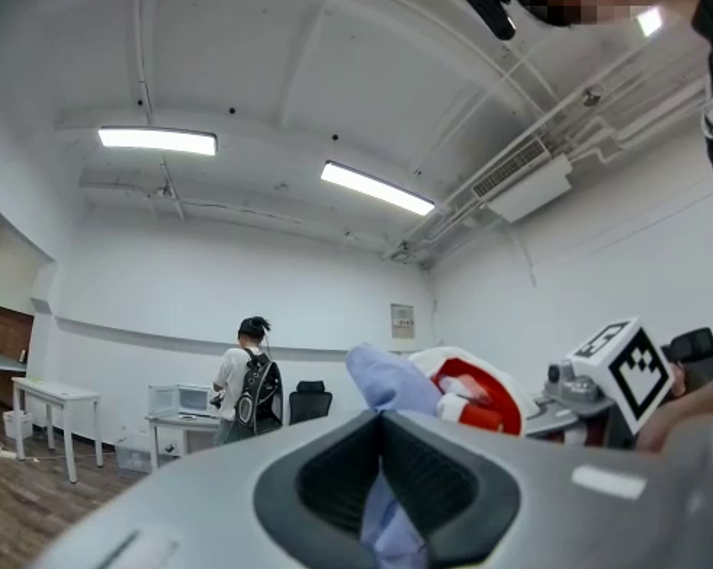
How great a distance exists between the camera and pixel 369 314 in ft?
10.185

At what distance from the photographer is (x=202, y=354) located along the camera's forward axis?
2166 millimetres

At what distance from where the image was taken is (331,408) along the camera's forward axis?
2491 millimetres

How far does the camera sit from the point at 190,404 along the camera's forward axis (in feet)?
4.832

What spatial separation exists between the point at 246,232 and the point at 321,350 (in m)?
1.853

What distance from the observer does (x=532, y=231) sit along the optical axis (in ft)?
7.180

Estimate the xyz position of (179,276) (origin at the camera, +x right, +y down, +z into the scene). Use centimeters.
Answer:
(-212.8, -12.5, 227.2)

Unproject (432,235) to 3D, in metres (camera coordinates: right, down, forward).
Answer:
(1.095, -0.724, 3.067)

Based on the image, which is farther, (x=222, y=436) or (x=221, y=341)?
(x=221, y=341)

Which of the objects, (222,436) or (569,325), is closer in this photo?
(222,436)

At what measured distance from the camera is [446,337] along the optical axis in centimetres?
319.9

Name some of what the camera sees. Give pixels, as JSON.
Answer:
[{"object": "lilac cloth", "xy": [388, 547]}]

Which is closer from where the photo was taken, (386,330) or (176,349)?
(176,349)

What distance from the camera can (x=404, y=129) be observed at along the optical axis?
6.385 feet

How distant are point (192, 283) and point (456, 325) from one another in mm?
3606

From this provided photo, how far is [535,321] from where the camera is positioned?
2.007m

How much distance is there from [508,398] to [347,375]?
2.854 meters

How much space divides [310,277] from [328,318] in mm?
603
